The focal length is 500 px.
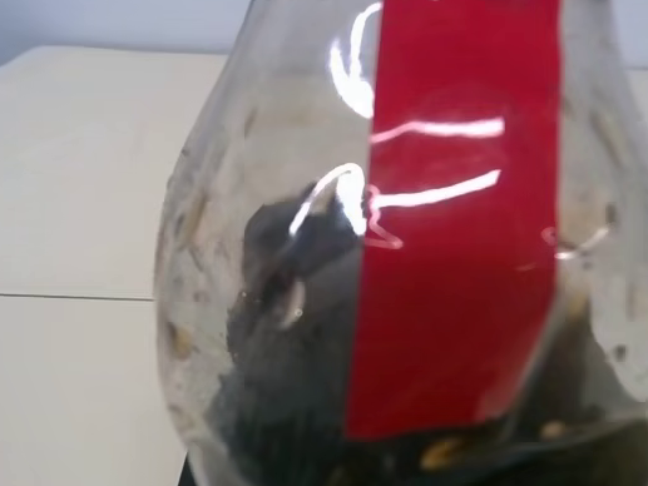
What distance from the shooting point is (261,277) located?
120 mm

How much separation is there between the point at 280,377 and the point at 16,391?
0.430 ft

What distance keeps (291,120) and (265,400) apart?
3.82 inches

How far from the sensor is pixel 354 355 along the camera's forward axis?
0.101 metres

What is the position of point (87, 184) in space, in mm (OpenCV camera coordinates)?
(-148, -36, 308)

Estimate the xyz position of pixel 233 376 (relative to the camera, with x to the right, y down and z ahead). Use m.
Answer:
(-0.019, 0.027, 0.100)

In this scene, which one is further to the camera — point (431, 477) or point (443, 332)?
point (443, 332)

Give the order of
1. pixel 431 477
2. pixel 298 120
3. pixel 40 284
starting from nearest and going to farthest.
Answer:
pixel 431 477 < pixel 298 120 < pixel 40 284

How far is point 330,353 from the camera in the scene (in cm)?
10.1

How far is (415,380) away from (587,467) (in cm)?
3.3

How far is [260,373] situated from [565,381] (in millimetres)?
63

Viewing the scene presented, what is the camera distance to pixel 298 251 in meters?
0.125

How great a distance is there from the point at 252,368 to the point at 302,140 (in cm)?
8.1

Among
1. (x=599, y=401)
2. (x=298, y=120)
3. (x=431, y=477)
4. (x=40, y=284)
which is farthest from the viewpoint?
(x=40, y=284)

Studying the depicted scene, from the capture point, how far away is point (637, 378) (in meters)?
0.106

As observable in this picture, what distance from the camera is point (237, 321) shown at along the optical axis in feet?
0.366

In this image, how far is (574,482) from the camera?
0.079 m

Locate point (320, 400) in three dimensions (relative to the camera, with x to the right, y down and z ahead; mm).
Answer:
(-1, 29, 91)

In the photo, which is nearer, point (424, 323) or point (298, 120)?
point (424, 323)

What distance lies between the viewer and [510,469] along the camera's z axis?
0.075 meters

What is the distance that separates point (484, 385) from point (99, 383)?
142mm

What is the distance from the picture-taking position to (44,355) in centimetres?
19.0

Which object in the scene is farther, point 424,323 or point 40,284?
point 40,284
